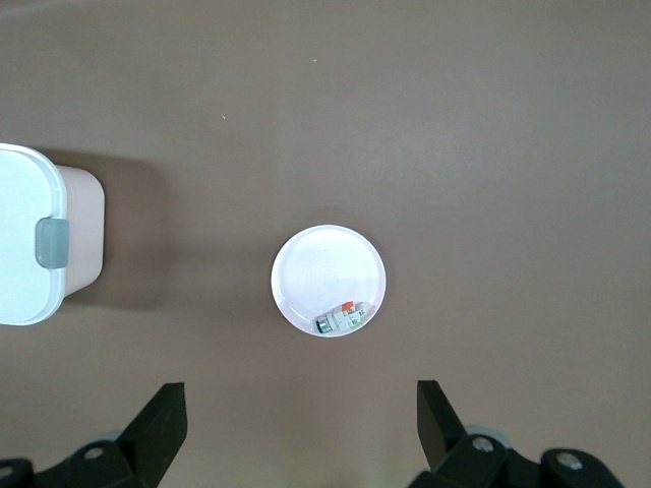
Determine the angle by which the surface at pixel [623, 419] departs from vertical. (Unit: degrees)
90°
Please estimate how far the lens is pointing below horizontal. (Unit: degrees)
82°
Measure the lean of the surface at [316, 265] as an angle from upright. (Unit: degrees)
89°
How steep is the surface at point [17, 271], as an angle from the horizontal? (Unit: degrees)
2°
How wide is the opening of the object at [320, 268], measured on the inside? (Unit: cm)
16.8 cm
